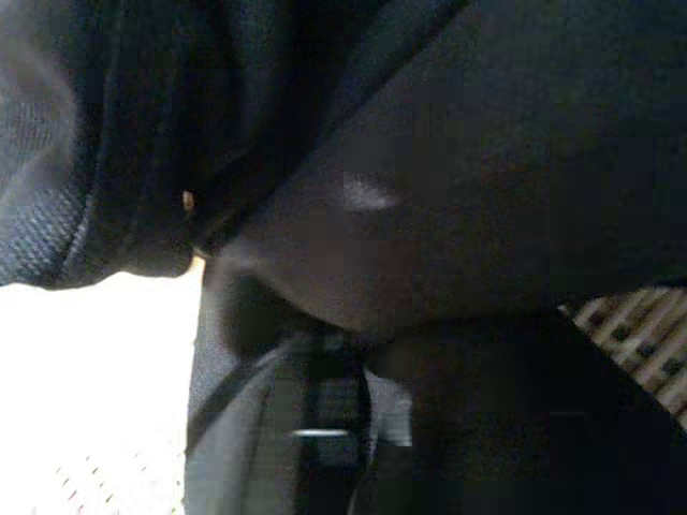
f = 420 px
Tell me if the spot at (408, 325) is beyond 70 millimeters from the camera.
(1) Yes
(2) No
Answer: 1
